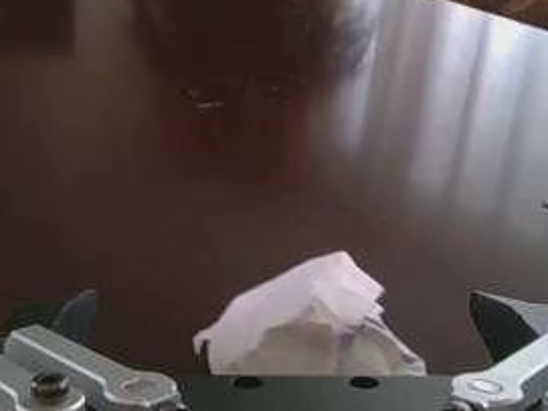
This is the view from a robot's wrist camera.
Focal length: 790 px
**Question:** Which is the far one, the point at (292, 102) or the point at (314, 248)? Answer in JSON.
**Answer:** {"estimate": "point at (292, 102)"}

**Question:** Please report the distance between the lens and the point at (267, 215). I need it in mm. Answer in JSON.
**Answer:** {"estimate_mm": 277}

**Question:** How far is the point at (267, 215) located from the point at (65, 86) (mm)? Answer in JSON.
**Answer:** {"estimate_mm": 131}

**Question:** Give me the range from the camera to the point at (65, 86). I need it in mm. Answer in JSON.
**Answer:** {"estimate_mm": 351}

